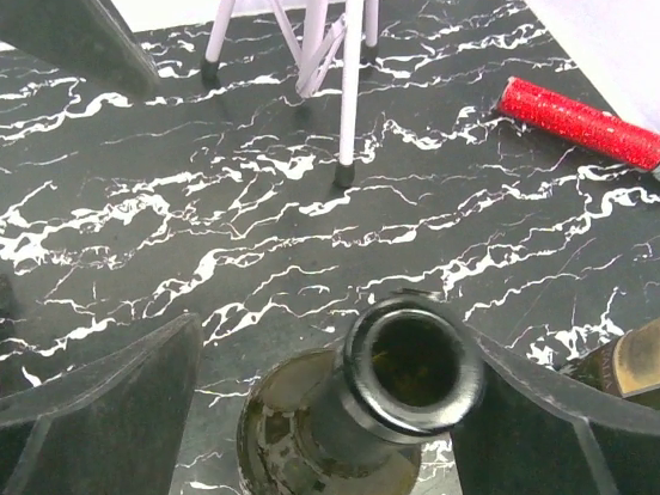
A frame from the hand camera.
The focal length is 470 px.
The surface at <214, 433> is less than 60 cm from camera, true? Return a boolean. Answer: true
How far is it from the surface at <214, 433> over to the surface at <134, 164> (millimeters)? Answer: Approximately 267 mm.
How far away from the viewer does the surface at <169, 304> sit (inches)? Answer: Looks like 15.4 in.
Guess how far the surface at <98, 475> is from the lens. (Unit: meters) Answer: It's roughly 0.080 m from the lens.
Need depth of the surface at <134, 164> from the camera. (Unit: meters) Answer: I'd estimate 0.454 m.
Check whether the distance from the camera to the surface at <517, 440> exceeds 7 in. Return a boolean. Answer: false
